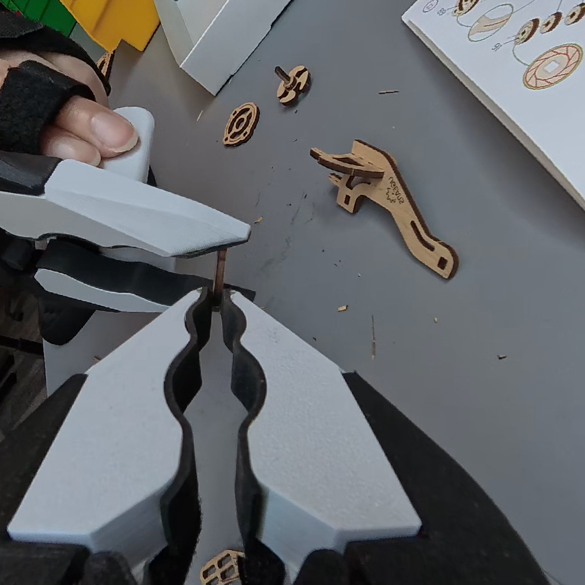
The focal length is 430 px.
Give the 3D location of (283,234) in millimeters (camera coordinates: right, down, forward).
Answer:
(-7, -30, 230)

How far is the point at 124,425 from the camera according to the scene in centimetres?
7.6

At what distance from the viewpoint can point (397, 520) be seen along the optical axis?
0.066 metres

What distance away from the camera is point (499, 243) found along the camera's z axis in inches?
6.41

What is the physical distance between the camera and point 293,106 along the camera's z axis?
10.18 inches

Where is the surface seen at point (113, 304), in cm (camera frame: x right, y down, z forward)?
(-8.2, 0.5, 18.3)

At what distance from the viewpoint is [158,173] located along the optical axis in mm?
343

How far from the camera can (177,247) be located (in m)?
0.135

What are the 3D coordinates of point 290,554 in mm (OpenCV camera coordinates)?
(-1, 46, 72)

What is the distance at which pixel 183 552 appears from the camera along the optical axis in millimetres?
192

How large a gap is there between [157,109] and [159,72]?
0.048 m

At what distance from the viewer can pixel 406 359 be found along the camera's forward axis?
16.7cm

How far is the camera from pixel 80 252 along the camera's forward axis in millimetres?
172

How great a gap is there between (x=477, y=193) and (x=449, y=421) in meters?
0.084

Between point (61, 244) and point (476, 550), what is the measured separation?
17.6 cm
